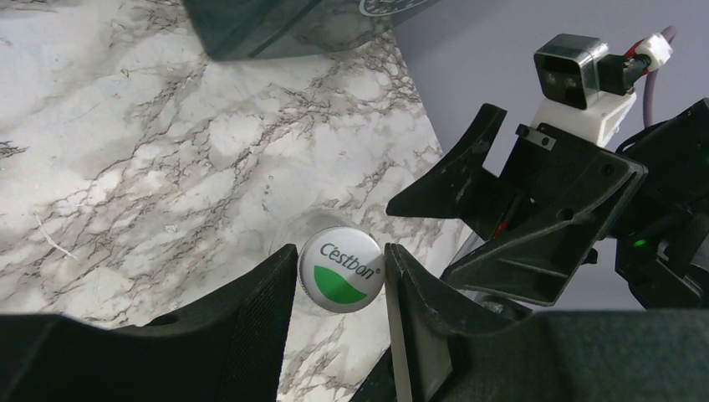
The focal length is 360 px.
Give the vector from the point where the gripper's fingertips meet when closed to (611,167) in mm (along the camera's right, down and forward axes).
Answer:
(152, -40, 56)

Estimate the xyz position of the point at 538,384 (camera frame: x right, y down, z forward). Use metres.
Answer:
(0.017, 0.017, 0.034)

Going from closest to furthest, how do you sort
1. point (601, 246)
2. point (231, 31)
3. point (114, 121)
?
1. point (114, 121)
2. point (231, 31)
3. point (601, 246)

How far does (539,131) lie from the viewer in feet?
0.89

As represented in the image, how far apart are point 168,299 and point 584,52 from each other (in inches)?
14.43

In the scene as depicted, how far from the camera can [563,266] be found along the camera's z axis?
0.740ft

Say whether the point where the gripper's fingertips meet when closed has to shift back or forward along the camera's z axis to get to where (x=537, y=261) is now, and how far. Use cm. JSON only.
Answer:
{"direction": "forward", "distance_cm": 7.8}

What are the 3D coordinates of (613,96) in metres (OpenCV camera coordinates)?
(0.171, -0.073, 0.240)

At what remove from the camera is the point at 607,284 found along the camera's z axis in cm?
67.2

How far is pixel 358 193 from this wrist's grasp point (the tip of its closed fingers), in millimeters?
360

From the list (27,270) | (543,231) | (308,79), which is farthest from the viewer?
(308,79)

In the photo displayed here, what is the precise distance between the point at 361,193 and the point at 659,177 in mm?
329

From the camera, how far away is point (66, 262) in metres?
0.27

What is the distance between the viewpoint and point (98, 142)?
11.75 inches

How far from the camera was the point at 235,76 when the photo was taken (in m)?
0.40

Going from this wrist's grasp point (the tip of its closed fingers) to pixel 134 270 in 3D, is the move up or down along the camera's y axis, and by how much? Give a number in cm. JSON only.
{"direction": "down", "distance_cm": 3.5}

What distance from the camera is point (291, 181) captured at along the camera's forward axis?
1.411 ft

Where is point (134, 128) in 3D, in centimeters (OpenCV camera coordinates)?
(-20.0, -6.9, 32.0)

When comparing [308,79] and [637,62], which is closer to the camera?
[637,62]

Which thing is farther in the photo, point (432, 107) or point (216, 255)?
point (432, 107)

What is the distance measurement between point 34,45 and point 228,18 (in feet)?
0.49

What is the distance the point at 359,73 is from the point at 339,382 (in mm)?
433

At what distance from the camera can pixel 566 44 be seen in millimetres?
237

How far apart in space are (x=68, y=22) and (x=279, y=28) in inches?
6.83

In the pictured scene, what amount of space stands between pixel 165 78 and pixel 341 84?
0.807ft

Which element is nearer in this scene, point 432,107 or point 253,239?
point 253,239

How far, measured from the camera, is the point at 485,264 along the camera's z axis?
21.7cm
